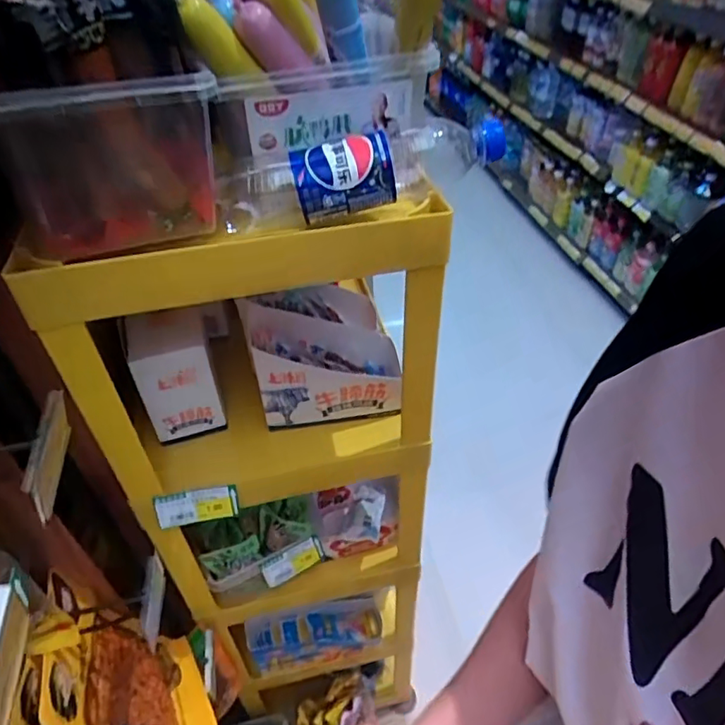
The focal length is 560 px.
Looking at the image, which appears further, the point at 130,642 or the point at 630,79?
the point at 630,79

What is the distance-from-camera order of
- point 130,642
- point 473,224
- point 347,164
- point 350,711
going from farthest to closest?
point 350,711
point 130,642
point 473,224
point 347,164

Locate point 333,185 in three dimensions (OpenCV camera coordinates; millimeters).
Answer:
(-22, -136, 428)

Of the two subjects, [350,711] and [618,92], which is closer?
[350,711]

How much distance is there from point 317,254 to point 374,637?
86.9 cm

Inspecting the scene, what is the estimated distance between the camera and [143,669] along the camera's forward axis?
686 mm

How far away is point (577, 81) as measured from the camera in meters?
2.27

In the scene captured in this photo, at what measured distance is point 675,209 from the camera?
1912mm

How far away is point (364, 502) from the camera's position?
89.7 centimetres

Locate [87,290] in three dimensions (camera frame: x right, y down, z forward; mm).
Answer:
(-209, -55, 422)

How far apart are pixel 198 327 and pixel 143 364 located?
7.1 cm

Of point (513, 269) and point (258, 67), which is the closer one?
point (258, 67)

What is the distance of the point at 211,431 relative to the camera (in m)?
0.70

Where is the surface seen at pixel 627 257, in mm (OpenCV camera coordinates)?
(1061, -420, 2231)

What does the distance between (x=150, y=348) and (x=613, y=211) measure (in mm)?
2218

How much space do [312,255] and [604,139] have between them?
2.30 metres

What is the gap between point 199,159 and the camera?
495mm

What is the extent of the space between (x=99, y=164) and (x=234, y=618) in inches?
26.71

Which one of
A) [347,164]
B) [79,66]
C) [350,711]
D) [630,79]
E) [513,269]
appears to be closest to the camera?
[79,66]

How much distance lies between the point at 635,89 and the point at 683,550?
7.318 ft

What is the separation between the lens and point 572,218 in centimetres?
260.3

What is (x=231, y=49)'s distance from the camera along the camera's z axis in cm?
33.1

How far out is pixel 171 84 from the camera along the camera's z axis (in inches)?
13.94
